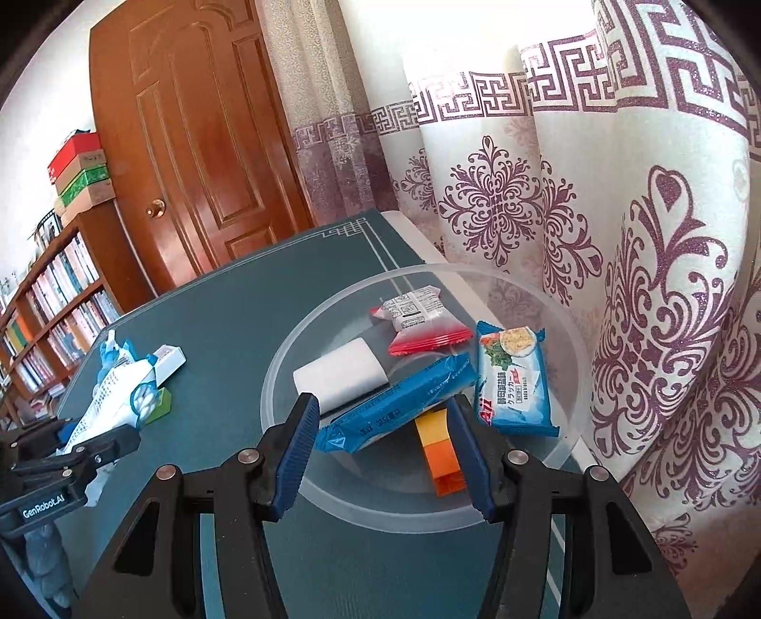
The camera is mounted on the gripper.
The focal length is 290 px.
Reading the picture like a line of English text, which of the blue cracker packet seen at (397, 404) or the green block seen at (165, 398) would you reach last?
the blue cracker packet
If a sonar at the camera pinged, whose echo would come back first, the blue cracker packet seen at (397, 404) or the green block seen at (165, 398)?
the blue cracker packet
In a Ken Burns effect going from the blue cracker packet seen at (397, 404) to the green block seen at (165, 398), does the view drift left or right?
left
